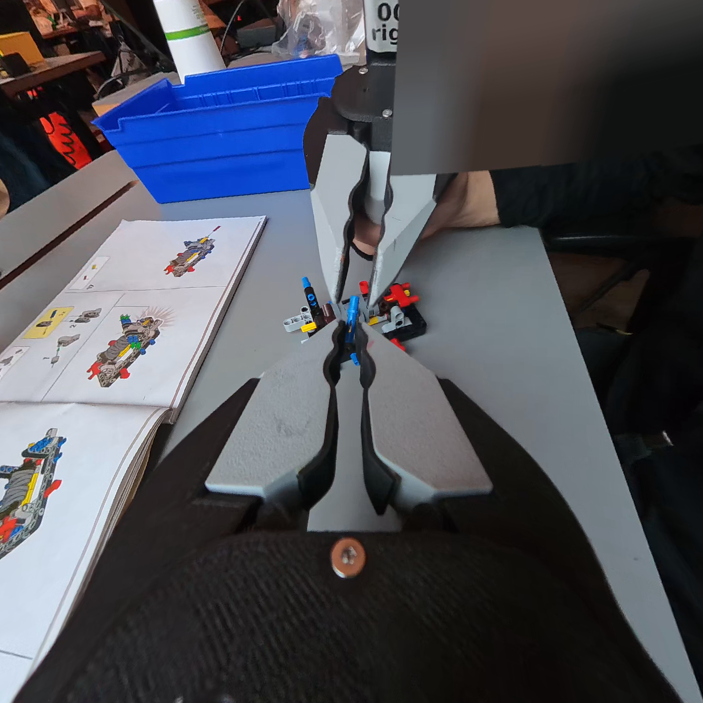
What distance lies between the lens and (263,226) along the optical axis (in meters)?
0.358

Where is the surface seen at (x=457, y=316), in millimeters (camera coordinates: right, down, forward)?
(86, -28, 240)

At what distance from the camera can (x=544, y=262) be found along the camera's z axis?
269mm

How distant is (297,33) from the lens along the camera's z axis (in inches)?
19.09

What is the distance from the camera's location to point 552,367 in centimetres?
20.4

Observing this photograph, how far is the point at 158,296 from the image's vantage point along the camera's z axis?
0.289 m

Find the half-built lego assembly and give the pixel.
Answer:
(355, 315)

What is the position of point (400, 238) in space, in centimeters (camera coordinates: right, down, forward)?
(2.4, -5.5, 14.4)

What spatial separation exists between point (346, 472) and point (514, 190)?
0.286m

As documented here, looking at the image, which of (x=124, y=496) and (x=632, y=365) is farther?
(x=632, y=365)

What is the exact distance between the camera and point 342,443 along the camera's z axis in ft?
0.613

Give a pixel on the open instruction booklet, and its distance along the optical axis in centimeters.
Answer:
[125, 304], 28.6 centimeters

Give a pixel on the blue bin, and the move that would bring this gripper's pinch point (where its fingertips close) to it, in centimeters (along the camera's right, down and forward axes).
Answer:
(216, 133), offset (-15.9, -24.4, 19.7)

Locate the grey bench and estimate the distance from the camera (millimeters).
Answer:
[475, 342], 223 millimeters

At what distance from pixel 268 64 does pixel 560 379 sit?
58.6 centimetres

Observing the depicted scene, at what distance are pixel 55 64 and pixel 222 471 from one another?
7.751ft

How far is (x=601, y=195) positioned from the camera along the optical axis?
0.901 ft

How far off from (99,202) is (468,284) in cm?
55.4

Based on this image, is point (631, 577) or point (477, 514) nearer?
point (477, 514)

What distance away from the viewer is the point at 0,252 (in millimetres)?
389

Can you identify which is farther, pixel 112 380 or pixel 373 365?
pixel 112 380
